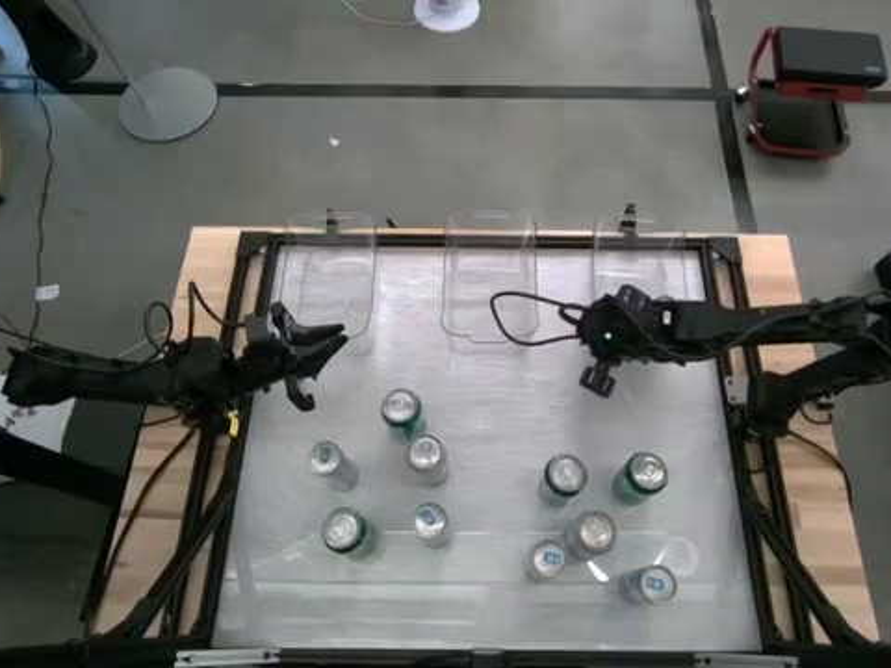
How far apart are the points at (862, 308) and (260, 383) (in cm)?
78.1
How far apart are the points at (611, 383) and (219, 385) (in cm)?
58.1
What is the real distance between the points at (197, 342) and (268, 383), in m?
0.117
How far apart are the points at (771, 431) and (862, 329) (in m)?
0.306
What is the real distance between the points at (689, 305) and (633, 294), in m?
0.159
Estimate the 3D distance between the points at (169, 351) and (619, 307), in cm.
60.5
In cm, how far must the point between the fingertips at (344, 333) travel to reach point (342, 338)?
1.4
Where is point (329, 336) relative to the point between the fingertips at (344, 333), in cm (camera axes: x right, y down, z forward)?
-2.4, 0.6, 0.9
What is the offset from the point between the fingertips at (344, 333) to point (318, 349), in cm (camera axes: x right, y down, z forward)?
-3.2, 2.4, -2.4
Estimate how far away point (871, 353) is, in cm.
68.2
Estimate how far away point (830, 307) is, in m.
0.695
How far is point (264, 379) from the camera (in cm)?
85.0
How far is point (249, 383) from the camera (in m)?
0.846
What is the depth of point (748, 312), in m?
0.750
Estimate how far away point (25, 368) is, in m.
0.875
